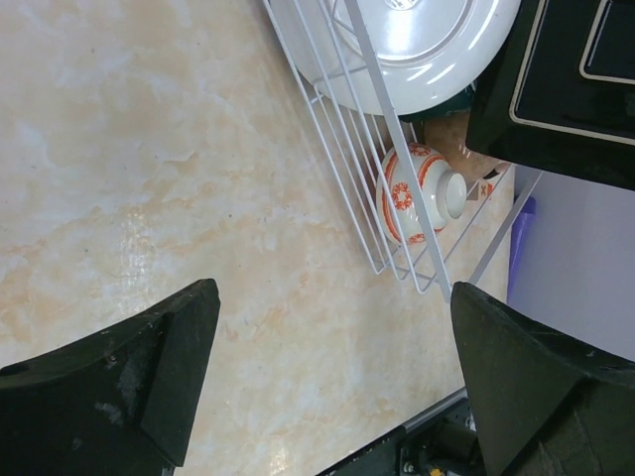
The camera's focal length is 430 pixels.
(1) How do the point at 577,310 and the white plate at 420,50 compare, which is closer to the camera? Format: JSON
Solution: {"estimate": "white plate at 420,50"}
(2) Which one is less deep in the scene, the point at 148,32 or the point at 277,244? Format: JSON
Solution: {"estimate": "point at 148,32"}
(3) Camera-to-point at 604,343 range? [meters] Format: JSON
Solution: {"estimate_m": 0.726}
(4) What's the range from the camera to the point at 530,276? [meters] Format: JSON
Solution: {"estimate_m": 0.811}
